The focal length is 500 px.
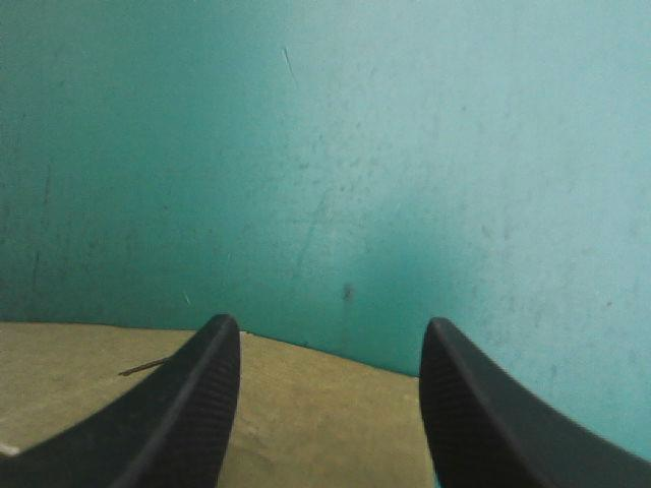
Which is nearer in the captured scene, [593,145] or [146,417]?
[146,417]

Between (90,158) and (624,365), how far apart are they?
1.047 ft

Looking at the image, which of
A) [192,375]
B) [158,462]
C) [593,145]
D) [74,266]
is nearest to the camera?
[158,462]

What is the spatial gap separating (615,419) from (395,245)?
139 mm

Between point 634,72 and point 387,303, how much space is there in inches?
6.84

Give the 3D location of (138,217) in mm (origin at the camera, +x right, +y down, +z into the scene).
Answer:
(-112, -2, 304)

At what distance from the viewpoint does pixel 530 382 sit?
262 mm

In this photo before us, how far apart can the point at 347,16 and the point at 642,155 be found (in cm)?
17.2

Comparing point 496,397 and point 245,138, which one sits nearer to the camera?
point 496,397

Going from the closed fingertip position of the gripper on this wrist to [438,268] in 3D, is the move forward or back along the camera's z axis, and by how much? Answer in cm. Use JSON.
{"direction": "forward", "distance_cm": 14.9}

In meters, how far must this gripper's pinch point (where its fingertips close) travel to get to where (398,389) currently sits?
0.135

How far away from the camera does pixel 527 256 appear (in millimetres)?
264

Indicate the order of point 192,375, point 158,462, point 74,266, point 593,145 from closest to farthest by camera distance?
point 158,462
point 192,375
point 593,145
point 74,266

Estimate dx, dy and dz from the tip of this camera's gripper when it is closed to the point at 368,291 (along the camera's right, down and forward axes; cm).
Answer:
(2.3, 0.7, 15.6)

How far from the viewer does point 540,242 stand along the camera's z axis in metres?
0.263

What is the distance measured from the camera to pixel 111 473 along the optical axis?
2.37 inches

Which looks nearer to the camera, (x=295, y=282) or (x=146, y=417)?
(x=146, y=417)

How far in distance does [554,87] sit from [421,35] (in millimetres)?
76

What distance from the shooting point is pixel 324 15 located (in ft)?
0.945

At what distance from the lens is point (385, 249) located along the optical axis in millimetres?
277

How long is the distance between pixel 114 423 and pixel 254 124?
23.5cm

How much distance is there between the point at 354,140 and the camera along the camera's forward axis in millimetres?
282

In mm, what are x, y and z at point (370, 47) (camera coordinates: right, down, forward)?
(26, -97, 283)

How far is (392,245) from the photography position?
0.908 feet

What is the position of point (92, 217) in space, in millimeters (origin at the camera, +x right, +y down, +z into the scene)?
(-142, -2, 309)

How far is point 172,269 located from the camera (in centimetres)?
29.9

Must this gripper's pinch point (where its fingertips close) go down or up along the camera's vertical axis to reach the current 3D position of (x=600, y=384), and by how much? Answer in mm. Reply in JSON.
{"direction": "down", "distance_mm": 51}
